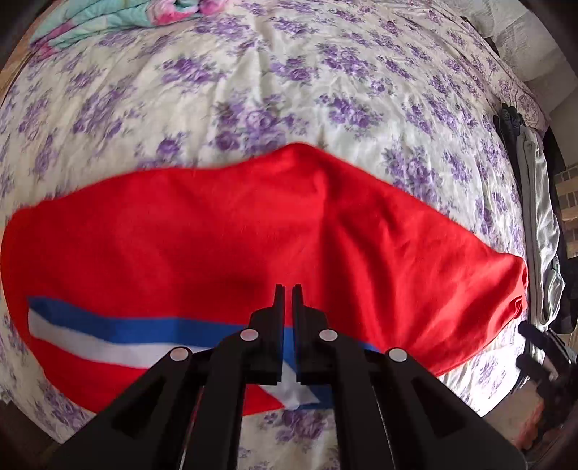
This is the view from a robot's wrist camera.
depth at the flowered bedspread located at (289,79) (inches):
6.9
